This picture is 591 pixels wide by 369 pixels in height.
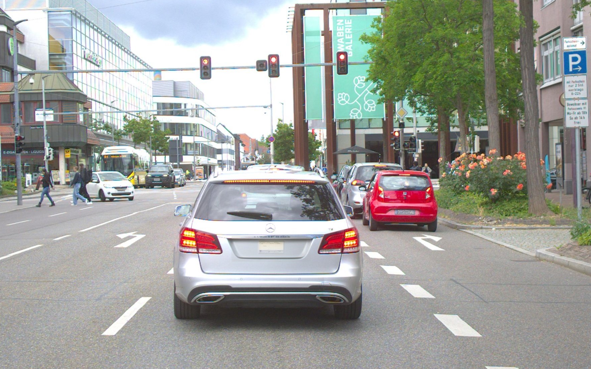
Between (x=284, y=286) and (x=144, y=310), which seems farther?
(x=144, y=310)

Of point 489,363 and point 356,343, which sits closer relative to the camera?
point 489,363

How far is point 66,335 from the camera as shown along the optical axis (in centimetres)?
1007

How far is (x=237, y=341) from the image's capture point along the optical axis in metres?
9.95

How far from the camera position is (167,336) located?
10.2 m

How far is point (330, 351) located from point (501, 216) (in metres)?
20.9

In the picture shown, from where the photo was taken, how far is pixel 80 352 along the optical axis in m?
9.26

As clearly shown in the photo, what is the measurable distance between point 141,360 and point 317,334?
1986 mm

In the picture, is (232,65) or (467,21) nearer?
(467,21)

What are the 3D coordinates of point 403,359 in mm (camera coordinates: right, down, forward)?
(859, 1386, 9144)

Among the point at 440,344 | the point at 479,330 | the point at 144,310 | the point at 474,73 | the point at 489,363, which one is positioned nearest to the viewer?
the point at 489,363

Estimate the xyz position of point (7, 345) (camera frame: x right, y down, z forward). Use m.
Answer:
(-2.43, 1.35, 9.65)

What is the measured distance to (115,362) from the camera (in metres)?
8.82

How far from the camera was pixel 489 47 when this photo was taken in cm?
4062

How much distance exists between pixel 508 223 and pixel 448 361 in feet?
62.9

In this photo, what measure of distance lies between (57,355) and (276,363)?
1.74 metres

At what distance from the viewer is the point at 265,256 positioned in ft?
33.4

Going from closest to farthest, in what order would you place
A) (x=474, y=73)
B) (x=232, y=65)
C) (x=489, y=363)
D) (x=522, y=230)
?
(x=489, y=363) → (x=522, y=230) → (x=474, y=73) → (x=232, y=65)

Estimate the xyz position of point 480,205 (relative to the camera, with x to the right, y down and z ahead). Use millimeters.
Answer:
(5412, 597, 33622)

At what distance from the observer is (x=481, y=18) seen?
134 feet

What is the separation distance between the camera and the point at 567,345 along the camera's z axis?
9.89 meters

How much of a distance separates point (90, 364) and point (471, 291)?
260 inches

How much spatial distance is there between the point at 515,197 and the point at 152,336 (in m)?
22.4
